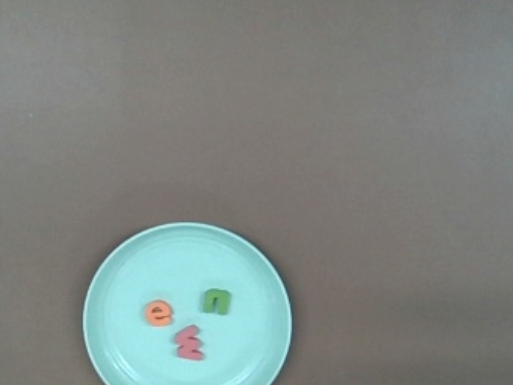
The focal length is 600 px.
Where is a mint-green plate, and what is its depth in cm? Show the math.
Position in the image: (175, 261)
Edge pixels: (83, 322), (291, 322)
Apparent span = 291 - 83 = 208 px
Actual span ~ 19.7 cm
Depth = focal length * actual span / apparent span = 600 * 19.7 / 208 = 56.8 cm
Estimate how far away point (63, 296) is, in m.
0.59
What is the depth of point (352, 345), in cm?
58.8
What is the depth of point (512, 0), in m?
0.53
